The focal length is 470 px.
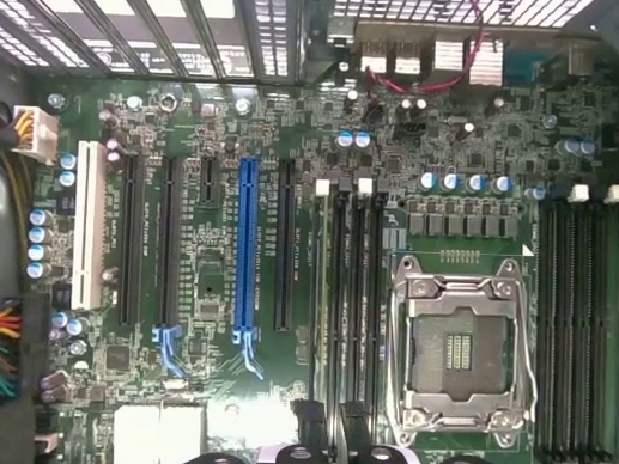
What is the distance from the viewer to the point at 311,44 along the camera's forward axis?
0.244 meters

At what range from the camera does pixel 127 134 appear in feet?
0.831

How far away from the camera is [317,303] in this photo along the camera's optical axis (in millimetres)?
252

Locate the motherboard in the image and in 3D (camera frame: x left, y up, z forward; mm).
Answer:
(225,127), at (45, 57, 256)

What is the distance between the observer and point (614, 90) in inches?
10.48

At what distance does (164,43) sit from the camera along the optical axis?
21.4 cm

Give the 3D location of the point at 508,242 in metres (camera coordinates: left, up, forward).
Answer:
(-0.109, -0.006, 0.258)

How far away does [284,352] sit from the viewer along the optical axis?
9.87 inches

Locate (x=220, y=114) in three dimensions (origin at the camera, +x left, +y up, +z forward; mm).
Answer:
(48, 64, 256)

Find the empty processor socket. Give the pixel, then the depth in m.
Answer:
(459, 343), 0.252 m

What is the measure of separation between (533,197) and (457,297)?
0.224 feet

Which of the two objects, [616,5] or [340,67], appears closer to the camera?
[616,5]

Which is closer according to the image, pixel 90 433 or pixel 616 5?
pixel 616 5

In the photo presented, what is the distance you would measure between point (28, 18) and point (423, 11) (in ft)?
0.553

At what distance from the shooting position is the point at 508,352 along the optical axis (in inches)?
9.96

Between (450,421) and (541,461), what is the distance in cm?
5.4

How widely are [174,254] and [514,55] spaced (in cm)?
20.7

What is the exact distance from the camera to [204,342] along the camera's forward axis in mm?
249
